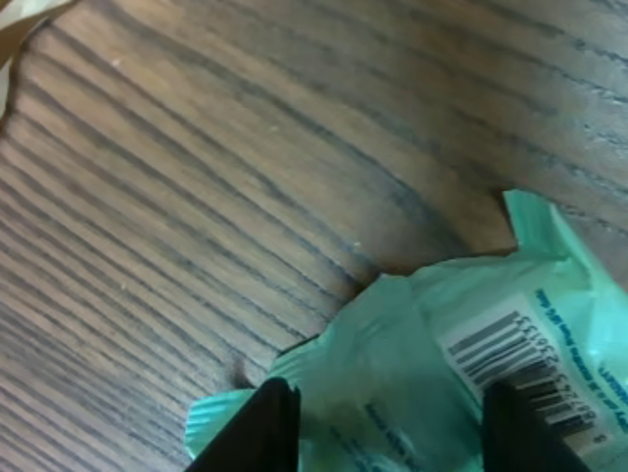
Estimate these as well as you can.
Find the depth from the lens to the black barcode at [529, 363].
I'd estimate 3.3 inches.
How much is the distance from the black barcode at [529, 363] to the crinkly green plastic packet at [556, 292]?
About 0.4 inches, straight-line.
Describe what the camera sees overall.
A crinkled teal-green plastic packet with printed text and a barcode lies on a brown wood-grain surface. Two dark gripper fingers reach in from the bottom edge, over the packet. Part of a tan or cream-coloured item shows in the top left corner.
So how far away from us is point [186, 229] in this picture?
About 4.6 inches from the camera.
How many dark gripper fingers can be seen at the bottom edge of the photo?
Two fingers
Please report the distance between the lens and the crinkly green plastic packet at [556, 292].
3.3 inches.
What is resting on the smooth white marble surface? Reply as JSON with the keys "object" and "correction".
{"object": "a crinkled green plastic packet", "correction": "The surface is not white marble; it is brown with a wood grain."}
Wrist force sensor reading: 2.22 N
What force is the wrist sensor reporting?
The wrist sensor is reporting 2.22 N.
